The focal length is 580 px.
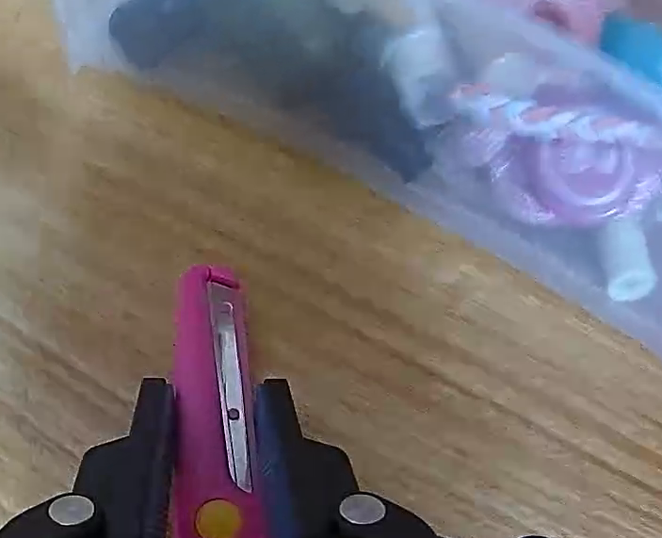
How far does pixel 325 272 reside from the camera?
0.528ft

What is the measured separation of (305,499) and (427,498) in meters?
0.06

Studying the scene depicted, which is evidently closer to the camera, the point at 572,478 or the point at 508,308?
the point at 572,478

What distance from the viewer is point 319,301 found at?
0.16 m

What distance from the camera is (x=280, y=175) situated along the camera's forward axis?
0.587ft

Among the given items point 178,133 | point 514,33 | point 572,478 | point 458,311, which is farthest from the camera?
point 178,133

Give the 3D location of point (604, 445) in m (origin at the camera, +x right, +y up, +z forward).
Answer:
(0.077, -0.047, 0.143)

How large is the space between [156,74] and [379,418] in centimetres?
13.3

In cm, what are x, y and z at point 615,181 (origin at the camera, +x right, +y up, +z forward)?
(6.9, 2.0, 12.7)

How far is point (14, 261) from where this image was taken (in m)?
0.15

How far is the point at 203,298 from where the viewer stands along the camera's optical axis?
0.449 ft

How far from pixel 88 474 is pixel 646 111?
128mm

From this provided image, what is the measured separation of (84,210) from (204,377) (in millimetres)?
74

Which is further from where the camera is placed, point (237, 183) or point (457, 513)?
point (237, 183)

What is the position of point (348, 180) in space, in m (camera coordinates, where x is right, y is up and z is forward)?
(0.006, 0.027, 0.181)

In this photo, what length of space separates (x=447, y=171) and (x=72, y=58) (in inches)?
5.56

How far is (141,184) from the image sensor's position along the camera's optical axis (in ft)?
0.56

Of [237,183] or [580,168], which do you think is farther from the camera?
[237,183]

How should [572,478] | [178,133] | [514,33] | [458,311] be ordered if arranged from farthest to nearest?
[178,133], [458,311], [572,478], [514,33]

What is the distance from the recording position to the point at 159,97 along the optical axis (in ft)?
0.63

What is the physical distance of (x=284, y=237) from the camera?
16.6 centimetres

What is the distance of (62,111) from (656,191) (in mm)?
186

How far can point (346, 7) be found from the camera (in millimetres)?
129
